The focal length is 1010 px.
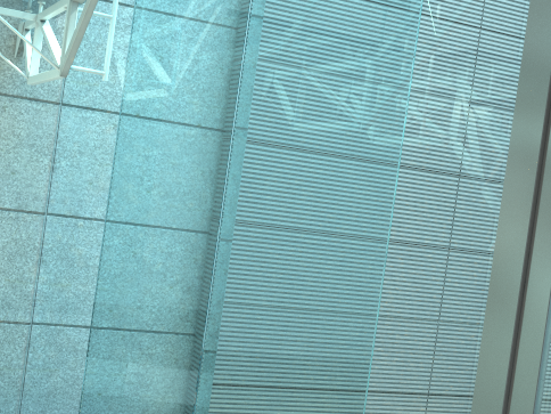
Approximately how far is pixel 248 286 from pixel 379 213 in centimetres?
48

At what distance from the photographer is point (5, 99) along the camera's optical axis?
12.0ft

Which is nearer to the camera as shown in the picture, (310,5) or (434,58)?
(434,58)

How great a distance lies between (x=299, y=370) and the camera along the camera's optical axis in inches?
62.1

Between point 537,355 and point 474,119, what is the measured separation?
0.32 m

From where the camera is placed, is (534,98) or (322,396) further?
(322,396)

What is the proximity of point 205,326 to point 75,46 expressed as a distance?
1055 mm

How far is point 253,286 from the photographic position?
5.89 feet

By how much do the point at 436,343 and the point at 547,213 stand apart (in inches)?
10.0

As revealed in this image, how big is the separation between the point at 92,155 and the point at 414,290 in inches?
78.2

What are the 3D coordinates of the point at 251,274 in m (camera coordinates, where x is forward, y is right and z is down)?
(1.81, -0.04, 0.12)

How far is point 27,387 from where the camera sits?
3619 mm

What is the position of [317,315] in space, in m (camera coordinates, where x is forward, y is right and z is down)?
(1.54, 0.06, 0.17)

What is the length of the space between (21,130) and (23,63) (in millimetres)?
239

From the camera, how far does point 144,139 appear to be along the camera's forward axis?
259 cm

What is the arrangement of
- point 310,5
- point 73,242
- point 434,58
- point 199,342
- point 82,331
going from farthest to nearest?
1. point 73,242
2. point 82,331
3. point 199,342
4. point 310,5
5. point 434,58

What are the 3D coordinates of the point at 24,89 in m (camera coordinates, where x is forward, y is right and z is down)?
(3.68, -0.89, -0.42)

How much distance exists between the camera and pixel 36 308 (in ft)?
11.9

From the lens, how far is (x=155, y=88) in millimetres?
2554

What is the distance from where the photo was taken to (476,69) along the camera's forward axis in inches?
48.0

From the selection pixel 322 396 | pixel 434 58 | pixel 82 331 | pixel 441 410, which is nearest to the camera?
pixel 441 410

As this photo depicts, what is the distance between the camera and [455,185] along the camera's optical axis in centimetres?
123

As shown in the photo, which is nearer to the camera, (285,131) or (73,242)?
(285,131)
